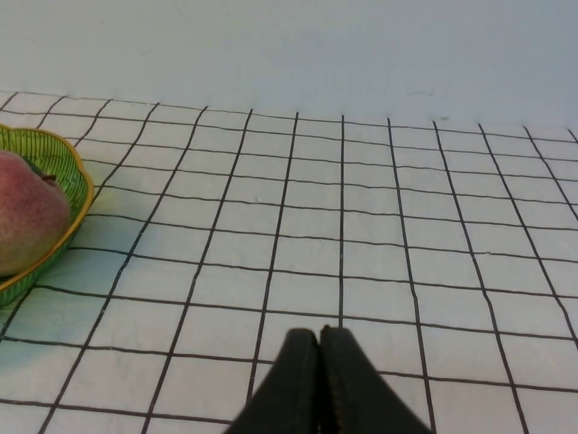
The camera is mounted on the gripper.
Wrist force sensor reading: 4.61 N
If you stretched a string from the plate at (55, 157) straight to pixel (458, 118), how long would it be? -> My estimate is 41.8 cm.
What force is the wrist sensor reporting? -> 4.61 N
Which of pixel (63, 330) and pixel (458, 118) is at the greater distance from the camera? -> Pixel (458, 118) is further away.
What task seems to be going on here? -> Unclear, no action is visible
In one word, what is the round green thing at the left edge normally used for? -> Serving
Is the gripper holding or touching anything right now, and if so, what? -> Nothing that can be seen
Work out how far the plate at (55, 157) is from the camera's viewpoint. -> 43.7 cm or so.
